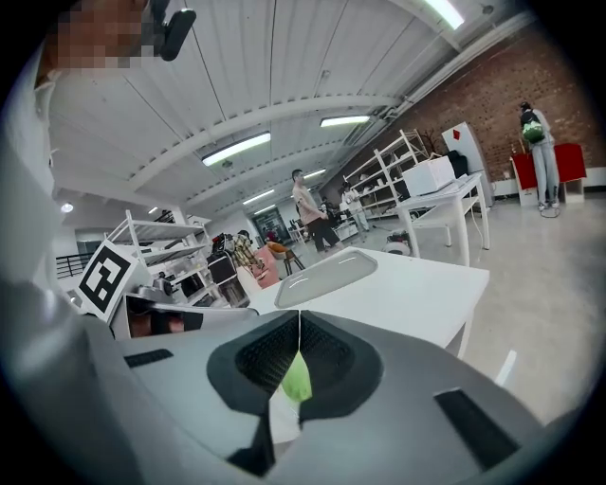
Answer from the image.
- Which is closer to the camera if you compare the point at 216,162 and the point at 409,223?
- The point at 409,223.
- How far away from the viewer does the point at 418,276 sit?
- 0.9 feet.
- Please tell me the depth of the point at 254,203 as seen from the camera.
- 17.1 feet.
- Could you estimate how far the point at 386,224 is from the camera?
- 11.8 feet.
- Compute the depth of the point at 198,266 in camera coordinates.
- 7.1 feet.
